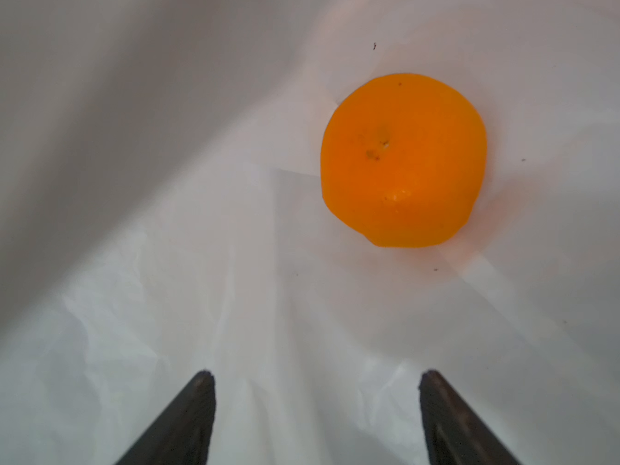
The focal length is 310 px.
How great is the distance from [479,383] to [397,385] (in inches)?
1.43

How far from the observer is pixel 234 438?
207mm

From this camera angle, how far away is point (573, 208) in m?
0.122

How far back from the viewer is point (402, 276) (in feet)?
0.521

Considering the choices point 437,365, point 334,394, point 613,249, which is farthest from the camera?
point 334,394

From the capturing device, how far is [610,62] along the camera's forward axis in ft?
0.396

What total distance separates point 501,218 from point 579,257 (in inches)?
1.16

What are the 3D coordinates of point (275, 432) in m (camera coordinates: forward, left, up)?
(0.190, 0.020, -0.109)

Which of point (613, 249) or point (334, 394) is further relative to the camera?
point (334, 394)

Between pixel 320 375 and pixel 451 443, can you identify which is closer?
pixel 451 443

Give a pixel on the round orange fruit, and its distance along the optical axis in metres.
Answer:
(403, 160), 0.120 metres

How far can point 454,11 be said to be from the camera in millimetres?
165

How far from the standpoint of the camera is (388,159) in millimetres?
123

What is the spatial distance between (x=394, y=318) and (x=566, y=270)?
7.3cm

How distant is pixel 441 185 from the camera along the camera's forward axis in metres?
0.117

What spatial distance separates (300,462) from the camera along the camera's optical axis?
0.584ft

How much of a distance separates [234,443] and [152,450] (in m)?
0.162

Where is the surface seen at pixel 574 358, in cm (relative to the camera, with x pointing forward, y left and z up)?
(11.6, -9.7, -4.3)
